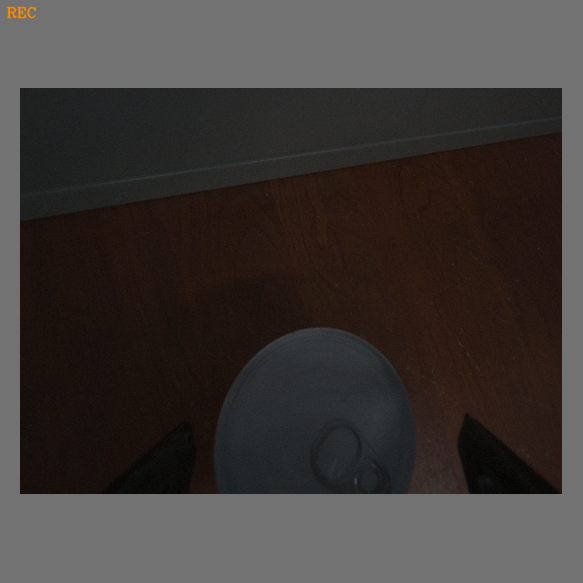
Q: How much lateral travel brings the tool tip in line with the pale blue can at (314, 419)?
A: Left: 0.4 cm
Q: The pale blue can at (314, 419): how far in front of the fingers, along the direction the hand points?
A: 0.7 cm
